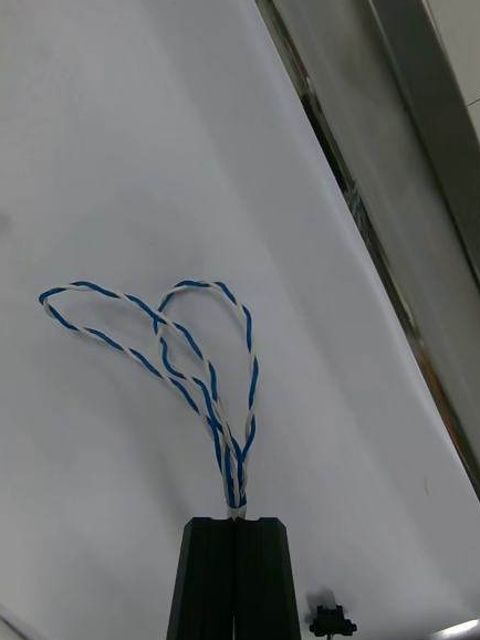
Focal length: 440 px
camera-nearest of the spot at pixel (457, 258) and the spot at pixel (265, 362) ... The spot at pixel (457, 258).
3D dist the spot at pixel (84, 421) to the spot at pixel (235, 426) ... 2 in.
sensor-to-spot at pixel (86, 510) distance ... 5 in.
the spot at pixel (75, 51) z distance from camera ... 4 in.
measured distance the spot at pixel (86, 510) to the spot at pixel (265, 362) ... 3 in.
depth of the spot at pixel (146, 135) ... 5 in.
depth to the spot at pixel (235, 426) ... 5 in.
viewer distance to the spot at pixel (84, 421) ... 5 in.
